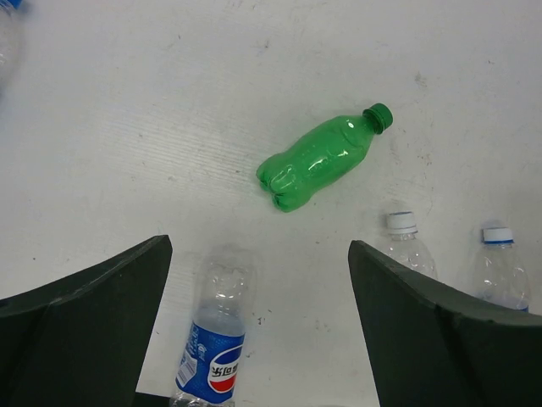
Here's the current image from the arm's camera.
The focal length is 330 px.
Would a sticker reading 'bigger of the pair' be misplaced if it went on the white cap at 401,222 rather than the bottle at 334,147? Yes
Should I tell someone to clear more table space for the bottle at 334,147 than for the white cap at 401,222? Yes
